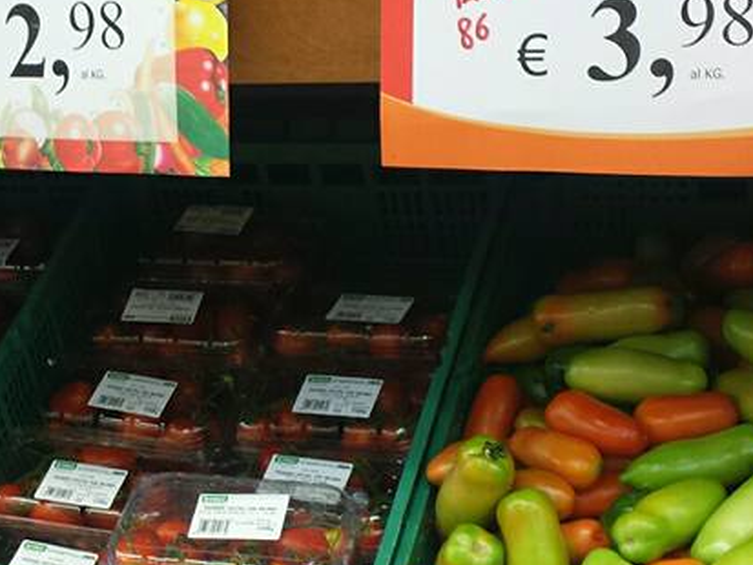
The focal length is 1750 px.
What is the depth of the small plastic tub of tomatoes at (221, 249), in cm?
193.3
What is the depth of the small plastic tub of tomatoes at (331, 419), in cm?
171.9
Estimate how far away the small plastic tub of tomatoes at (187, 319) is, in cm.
185.2
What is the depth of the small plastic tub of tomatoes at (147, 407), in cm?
175.6
